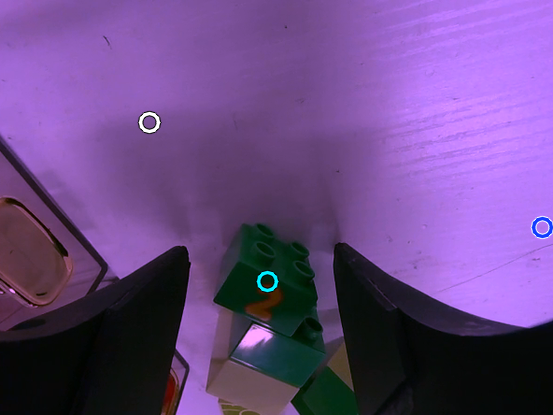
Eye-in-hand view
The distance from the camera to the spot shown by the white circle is 13.1 centimetres.
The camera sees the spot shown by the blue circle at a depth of 14.0 centimetres.
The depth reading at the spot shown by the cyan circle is 12.5 centimetres.
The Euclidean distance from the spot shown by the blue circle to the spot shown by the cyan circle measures 10.7 centimetres.
